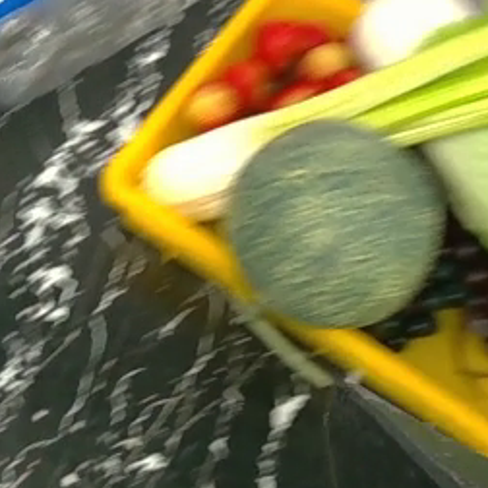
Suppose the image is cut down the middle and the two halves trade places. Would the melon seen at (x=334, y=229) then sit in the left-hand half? yes
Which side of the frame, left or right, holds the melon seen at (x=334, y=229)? right
